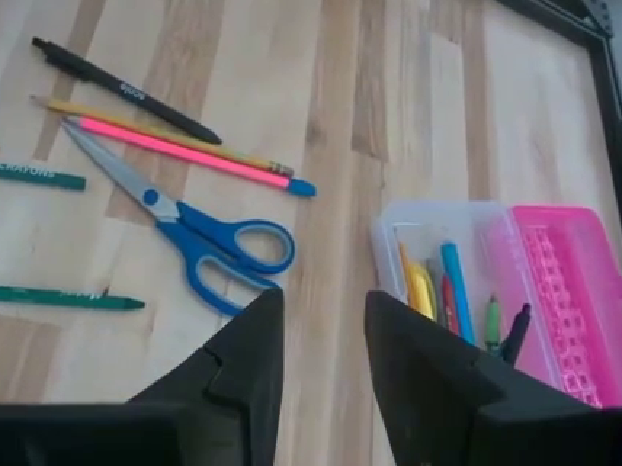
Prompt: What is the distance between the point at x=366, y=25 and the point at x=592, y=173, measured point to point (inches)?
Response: 13 in

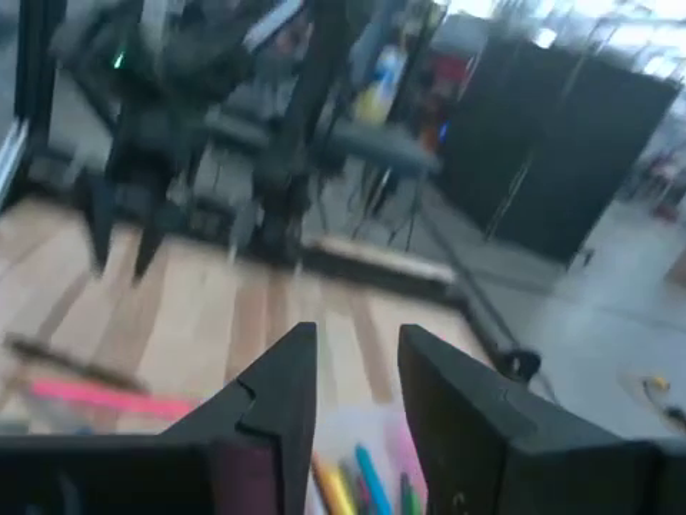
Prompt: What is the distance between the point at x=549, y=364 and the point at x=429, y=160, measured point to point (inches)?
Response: 79 in

